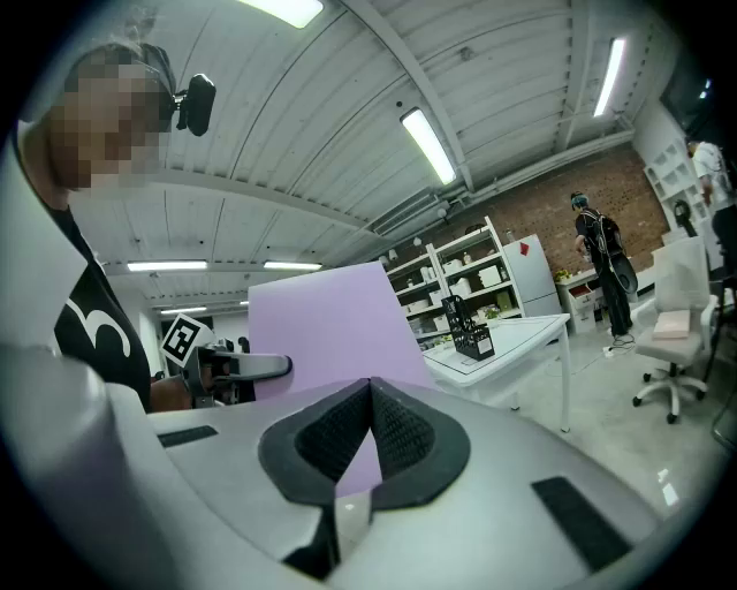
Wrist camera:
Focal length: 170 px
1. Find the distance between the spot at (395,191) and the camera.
About 106.8 inches
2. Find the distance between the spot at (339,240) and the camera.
About 150.8 inches
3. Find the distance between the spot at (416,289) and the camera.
About 132.6 inches
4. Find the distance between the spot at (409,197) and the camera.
About 103.9 inches
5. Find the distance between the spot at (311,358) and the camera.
About 8.7 inches
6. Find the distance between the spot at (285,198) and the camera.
About 80.2 inches
